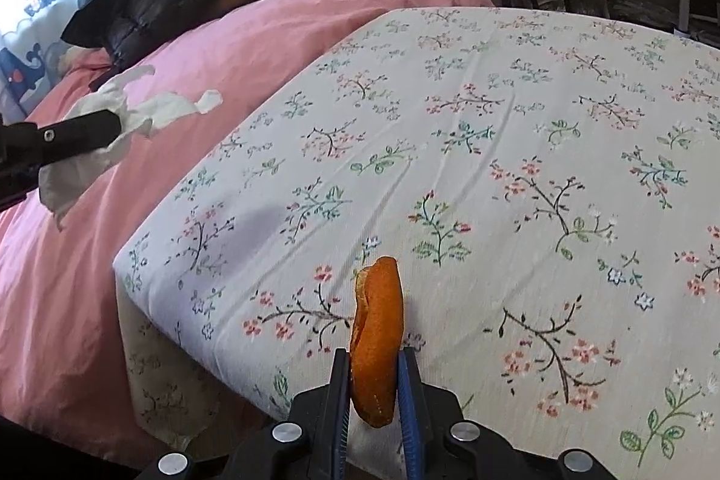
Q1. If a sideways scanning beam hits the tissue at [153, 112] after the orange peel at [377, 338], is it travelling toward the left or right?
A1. left

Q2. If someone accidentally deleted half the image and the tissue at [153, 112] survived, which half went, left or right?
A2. right

